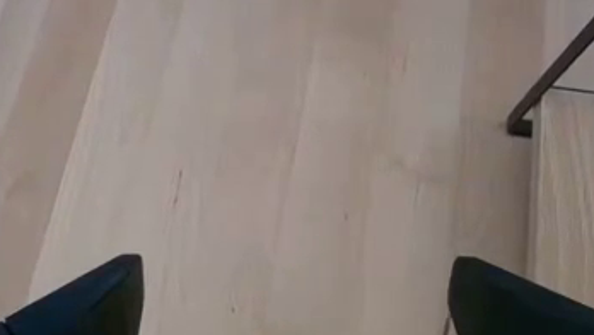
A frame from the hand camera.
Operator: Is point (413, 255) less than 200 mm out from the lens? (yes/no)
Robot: No.
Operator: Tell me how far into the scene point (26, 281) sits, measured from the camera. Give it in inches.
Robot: 12.4 in.
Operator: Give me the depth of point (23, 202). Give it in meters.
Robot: 0.331 m.
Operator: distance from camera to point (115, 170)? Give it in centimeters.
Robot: 33.9 cm.
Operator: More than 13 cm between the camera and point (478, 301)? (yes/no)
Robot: No.
